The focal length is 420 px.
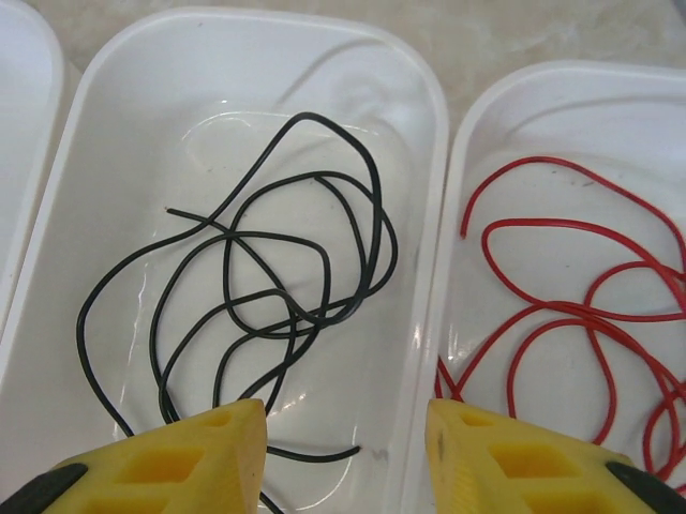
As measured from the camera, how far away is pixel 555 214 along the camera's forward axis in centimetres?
22.4

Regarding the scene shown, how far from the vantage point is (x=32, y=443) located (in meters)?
0.179

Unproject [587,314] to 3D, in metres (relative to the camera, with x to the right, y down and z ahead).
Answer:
(0.122, 0.026, 0.208)

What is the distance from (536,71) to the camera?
0.172 meters

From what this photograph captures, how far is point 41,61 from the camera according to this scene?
0.226 meters

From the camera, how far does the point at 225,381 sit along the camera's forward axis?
0.220 meters

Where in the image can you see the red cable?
(536, 224)

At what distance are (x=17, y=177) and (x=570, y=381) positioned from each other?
1.075 ft

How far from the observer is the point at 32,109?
0.254m

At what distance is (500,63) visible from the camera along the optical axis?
9.62 inches

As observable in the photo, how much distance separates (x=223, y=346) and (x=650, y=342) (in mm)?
217

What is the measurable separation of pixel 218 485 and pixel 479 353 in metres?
0.171

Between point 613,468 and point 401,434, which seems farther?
point 401,434

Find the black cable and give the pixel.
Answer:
(375, 229)

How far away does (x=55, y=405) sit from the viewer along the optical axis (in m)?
0.189

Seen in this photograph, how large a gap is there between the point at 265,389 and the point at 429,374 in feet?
0.326

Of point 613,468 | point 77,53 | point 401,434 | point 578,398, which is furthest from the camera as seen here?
point 77,53

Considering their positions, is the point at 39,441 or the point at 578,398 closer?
the point at 39,441

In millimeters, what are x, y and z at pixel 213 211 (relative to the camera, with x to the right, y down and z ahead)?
(-72, -28, 236)
